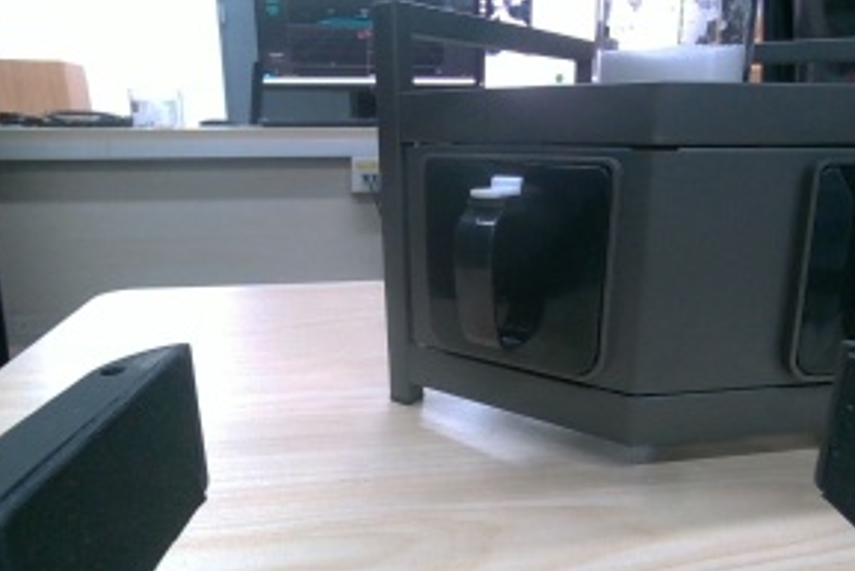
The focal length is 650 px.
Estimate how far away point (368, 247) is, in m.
1.61
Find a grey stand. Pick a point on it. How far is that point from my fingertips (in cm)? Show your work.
Where the fingertips would meet: at (501, 366), depth ≈ 11.4 cm
Grey stand: at (708, 264), depth ≈ 21.8 cm
Forward = object depth - fingertip depth = 21.8 - 11.4 = 10.4 cm
Right of the fingertips ≈ 7.9 cm
Down from the fingertips ≈ -2.8 cm
Total distance = sqrt(forward^2 + right^2 + down^2) = sqrt(10.4^2 + 7.9^2 + (-2.8)^2) = 13.4 cm
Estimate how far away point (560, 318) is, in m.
0.23
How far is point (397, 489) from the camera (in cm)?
22.8
